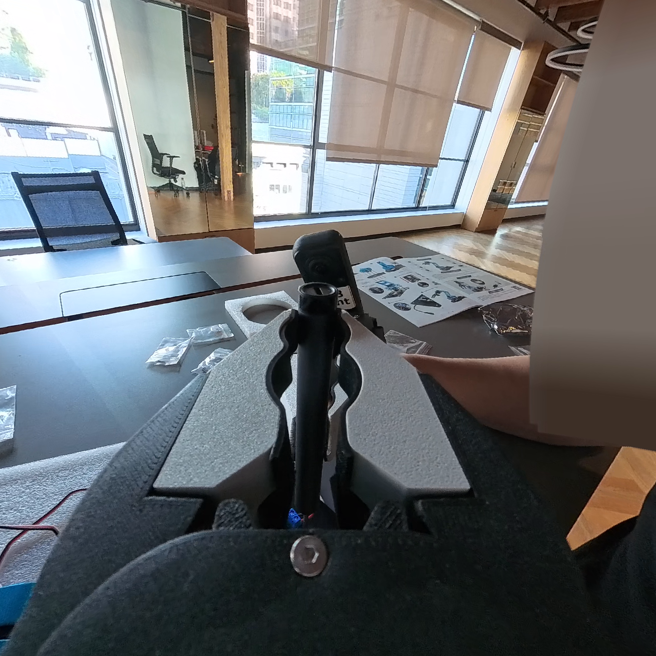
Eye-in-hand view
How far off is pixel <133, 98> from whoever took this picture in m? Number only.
2.26
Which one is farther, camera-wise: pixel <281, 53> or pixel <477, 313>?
pixel <281, 53>
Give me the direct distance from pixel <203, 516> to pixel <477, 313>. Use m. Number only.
0.67
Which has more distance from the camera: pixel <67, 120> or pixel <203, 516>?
pixel <67, 120>
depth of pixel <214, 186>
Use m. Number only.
2.86
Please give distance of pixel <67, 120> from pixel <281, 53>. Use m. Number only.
2.05
